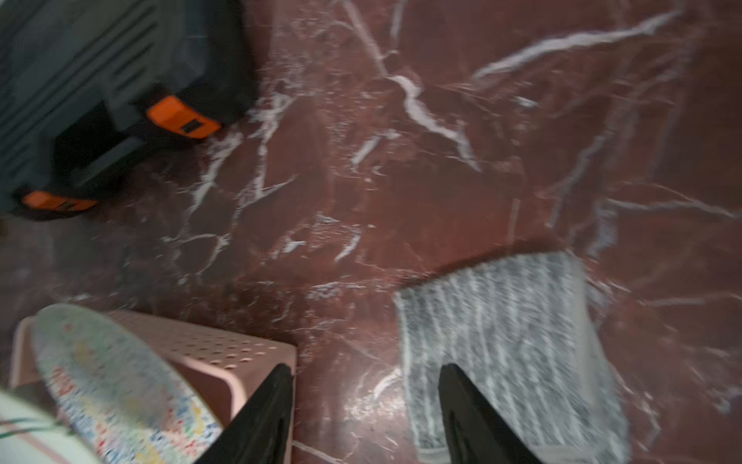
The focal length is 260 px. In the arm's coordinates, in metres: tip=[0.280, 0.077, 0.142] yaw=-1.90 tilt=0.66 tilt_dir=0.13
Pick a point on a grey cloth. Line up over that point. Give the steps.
Grey cloth: at (498, 318)
Going straight down, the gripper lands at: (413, 318)
Error right in the image ≈ 0.059 m
Error up in the image ≈ 0.002 m
Image right, in the arm's axes = (cos(yaw), sin(yaw)) = (cos(-1.90), sin(-1.90)) = (-0.323, -0.946)
Image up, in the arm's axes = (-sin(yaw), cos(yaw)) = (0.946, -0.323)
Move = error right * image right + error up * image up = 0.059 * (-0.323, -0.946) + 0.002 * (0.946, -0.323) = (-0.017, -0.056) m
Target = tip + move = (0.280, 0.077) + (-0.017, -0.056) = (0.263, 0.021) m
Length of the move = sqrt((-0.017)^2 + (-0.056)^2) = 0.059 m
Lined up to begin with (within 0.02 m)? 0.059 >= 0.02, so no
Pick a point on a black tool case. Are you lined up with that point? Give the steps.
Black tool case: at (125, 78)
Going straight down, the gripper lands at: (413, 318)
Error right in the image ≈ -0.259 m
Error up in the image ≈ 0.197 m
Image right, in the arm's axes = (cos(yaw), sin(yaw)) = (cos(-1.90), sin(-1.90)) = (-0.323, -0.946)
Image up, in the arm's axes = (-sin(yaw), cos(yaw)) = (0.946, -0.323)
Move = error right * image right + error up * image up = -0.259 * (-0.323, -0.946) + 0.197 * (0.946, -0.323) = (0.270, 0.181) m
Target = tip + move = (0.280, 0.077) + (0.270, 0.181) = (0.550, 0.258) m
Length of the move = sqrt(0.270^2 + 0.181^2) = 0.325 m
Lined up (within 0.02 m)? 0.325 >= 0.02, so no
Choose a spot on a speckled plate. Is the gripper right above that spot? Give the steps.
Speckled plate: at (132, 408)
Going straight down, the gripper lands at: (413, 318)
Error right in the image ≈ -0.261 m
Error up in the image ≈ -0.091 m
Image right, in the arm's axes = (cos(yaw), sin(yaw)) = (cos(-1.90), sin(-1.90)) = (-0.323, -0.946)
Image up, in the arm's axes = (-sin(yaw), cos(yaw)) = (0.946, -0.323)
Move = error right * image right + error up * image up = -0.261 * (-0.323, -0.946) + (-0.091) * (0.946, -0.323) = (-0.002, 0.276) m
Target = tip + move = (0.280, 0.077) + (-0.002, 0.276) = (0.278, 0.353) m
Length of the move = sqrt((-0.002)^2 + 0.276^2) = 0.276 m
Lined up (within 0.02 m)? 0.276 >= 0.02, so no
